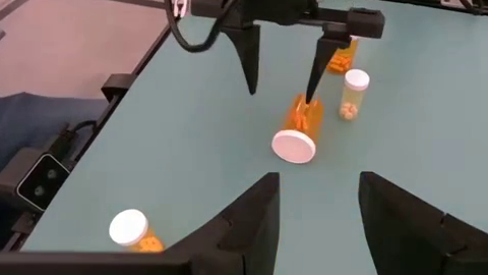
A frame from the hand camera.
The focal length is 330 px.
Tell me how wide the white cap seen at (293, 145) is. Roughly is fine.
0.05m.
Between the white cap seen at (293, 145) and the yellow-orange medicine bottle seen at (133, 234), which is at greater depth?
The white cap.
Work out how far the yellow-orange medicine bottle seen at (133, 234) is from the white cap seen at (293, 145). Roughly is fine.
0.16m.
